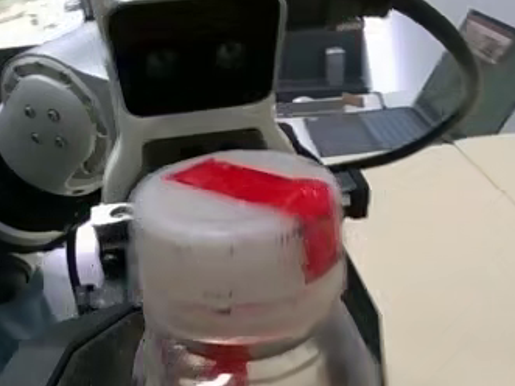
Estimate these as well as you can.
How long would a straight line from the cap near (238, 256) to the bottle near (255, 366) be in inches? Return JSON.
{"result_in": 0.8}
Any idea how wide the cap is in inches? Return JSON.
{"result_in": 1.3}
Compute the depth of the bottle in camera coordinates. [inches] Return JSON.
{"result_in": 4.0}
